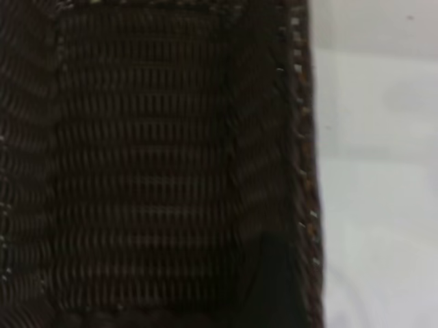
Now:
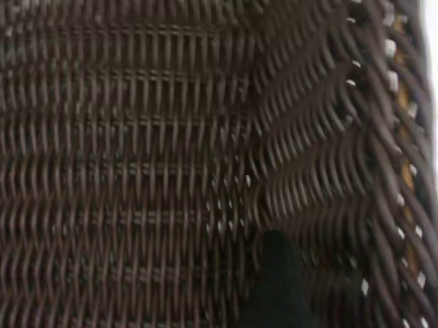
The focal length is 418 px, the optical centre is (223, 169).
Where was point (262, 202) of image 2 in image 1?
[234, 145]
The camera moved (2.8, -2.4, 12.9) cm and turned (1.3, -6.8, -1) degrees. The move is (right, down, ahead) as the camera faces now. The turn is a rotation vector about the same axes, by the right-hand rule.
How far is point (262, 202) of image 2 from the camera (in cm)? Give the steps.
Same point in image 1: (234, 145)
Lens distortion: small
Corrected for the turn = (234, 145) rotated by (-1.3, 6.8, 1) degrees = (284, 155)
Disparity in y = 155 - 202 = -47 px
Pixels from centre = 155 - 169 = -14 px
Depth = (focal length * move down - pixels from centre * move ahead) / disparity = (418 * (-2.4) - (-14) * 12.9) / (-47) = (-1003.2 - (-180.6)) / (-47) = -822.6 / (-47) = 17.5 cm
